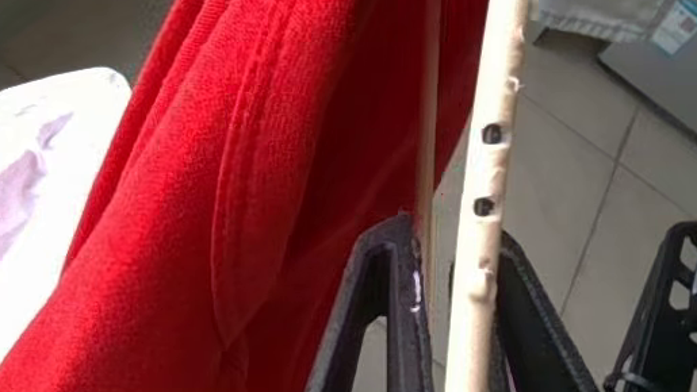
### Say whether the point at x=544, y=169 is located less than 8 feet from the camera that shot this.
yes

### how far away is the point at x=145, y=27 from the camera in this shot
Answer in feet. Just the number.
4.5

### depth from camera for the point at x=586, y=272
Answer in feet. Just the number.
4.6

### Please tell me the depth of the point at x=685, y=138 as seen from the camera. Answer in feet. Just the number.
5.6

